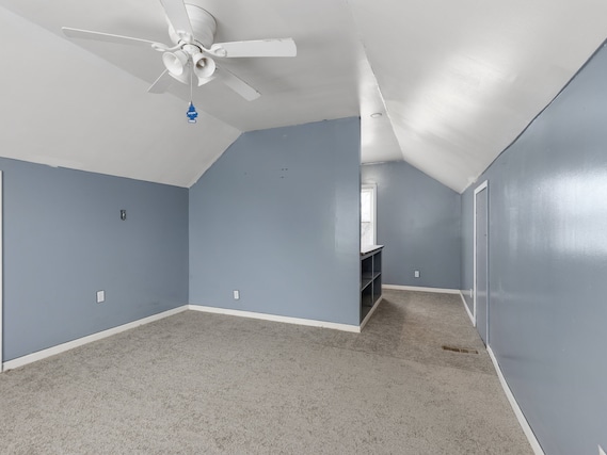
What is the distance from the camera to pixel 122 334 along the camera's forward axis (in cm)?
336

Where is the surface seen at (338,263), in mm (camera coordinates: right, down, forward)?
(419, 444, 3681)

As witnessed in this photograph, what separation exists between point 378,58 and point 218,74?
1.09 metres

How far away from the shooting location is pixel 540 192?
1.62 m

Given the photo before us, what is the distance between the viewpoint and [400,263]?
237 inches

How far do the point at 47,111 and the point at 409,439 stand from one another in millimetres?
3523

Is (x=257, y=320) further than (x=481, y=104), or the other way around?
(x=257, y=320)

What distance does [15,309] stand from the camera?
2525 millimetres

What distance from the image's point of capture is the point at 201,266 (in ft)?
14.4

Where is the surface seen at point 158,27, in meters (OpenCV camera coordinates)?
(-0.94, -1.29, 1.87)

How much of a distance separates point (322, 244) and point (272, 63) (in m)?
2.11

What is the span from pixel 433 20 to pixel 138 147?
3066 millimetres

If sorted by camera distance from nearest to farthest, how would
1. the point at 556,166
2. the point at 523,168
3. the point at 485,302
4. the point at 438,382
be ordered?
1. the point at 556,166
2. the point at 523,168
3. the point at 438,382
4. the point at 485,302

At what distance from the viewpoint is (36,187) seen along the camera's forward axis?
8.76ft

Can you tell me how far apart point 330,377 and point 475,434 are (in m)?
1.03

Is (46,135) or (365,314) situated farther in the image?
(365,314)

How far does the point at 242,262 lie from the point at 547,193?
11.1 feet

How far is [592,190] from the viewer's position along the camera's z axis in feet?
3.63

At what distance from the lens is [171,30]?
1569 millimetres

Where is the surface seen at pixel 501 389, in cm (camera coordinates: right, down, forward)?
(149, 122, 233)

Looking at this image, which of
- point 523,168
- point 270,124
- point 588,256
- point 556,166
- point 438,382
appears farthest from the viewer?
point 270,124

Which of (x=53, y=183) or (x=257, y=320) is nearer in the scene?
(x=53, y=183)

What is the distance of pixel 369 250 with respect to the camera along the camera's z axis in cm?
421
